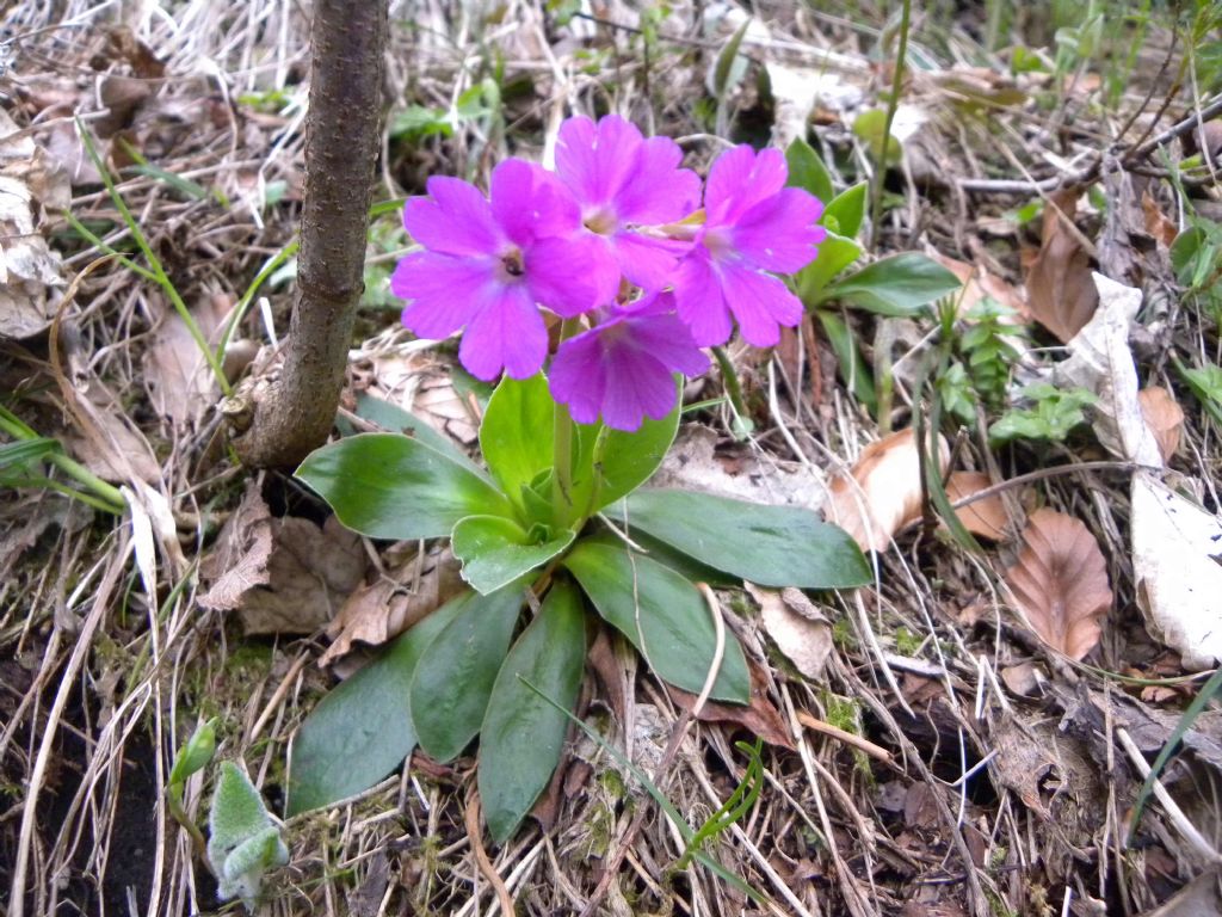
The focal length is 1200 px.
Prompt: wondering how long the thin dry stick seen at x=845, y=737 is
Response: 1.9 cm

Prompt: Before I do anything, I need to know how wide the flower cluster is.
A. 27.7 cm
B. 6.3 cm
C. 13.2 cm
D. 58.2 cm
Response: B

Prompt: Does the plant rosette measure wider than 4 cm across?
A. Yes
B. No
Response: A

Prompt: Looking at the picture, what's the actual width of the green flower stem seen at x=563, y=448?
Response: 0.3 cm

Prompt: Tell me how wide the magenta flower seen at x=500, y=266 is.
A. 5.4 cm
B. 2.9 cm
C. 1.5 cm
D. 0.8 cm
Response: B

